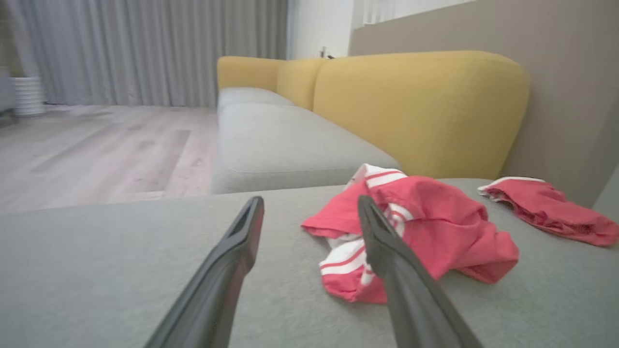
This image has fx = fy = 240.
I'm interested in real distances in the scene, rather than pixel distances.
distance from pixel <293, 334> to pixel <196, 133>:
2156 mm
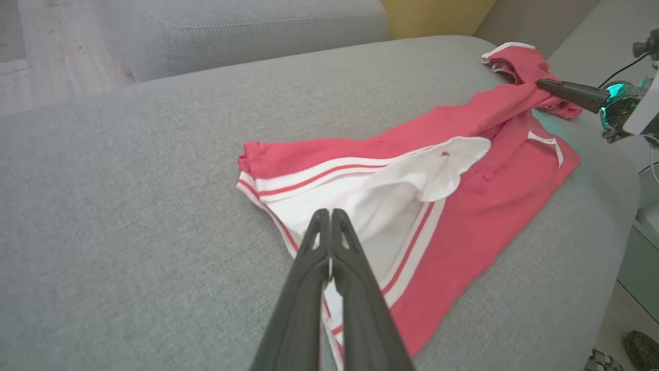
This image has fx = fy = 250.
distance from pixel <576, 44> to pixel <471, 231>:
1023 mm
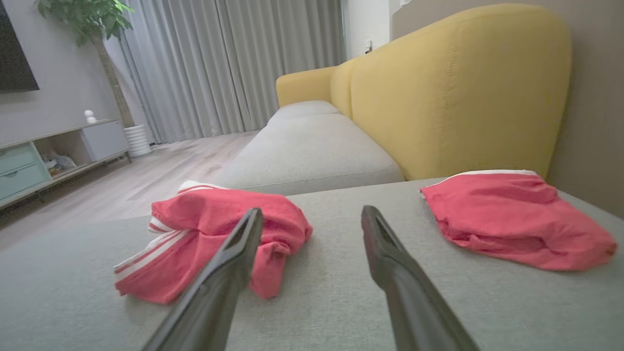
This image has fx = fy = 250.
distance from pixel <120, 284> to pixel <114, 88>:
3518 mm
